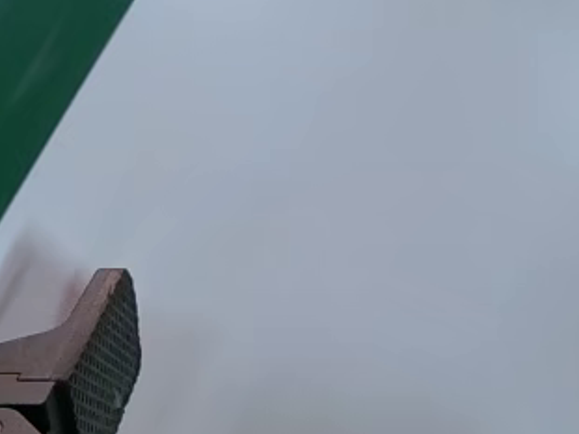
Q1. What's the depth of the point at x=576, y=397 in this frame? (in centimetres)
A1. I'd say 42.2 cm.

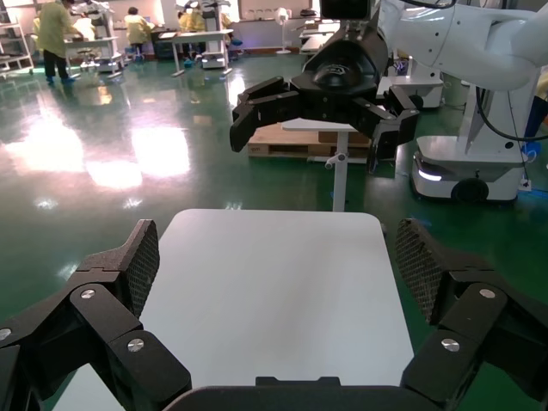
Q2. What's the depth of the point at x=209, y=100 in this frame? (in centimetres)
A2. I'd say 456.6 cm.

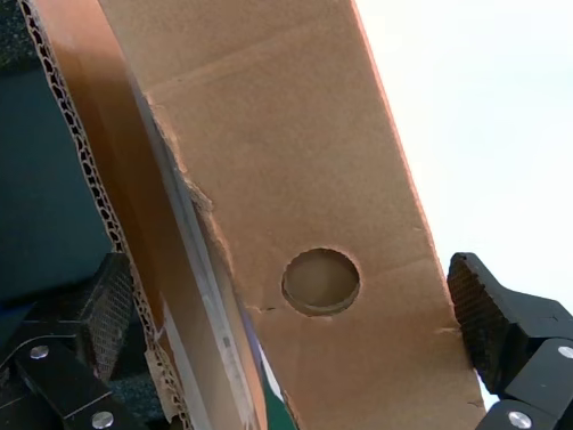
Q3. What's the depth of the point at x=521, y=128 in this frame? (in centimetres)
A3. I'd say 34.7 cm.

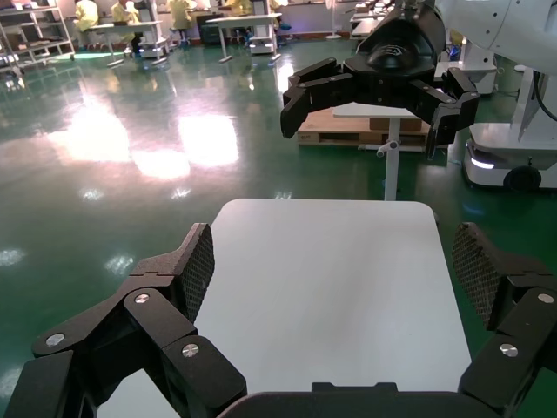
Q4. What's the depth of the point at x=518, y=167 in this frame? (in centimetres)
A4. I'd say 180.3 cm.

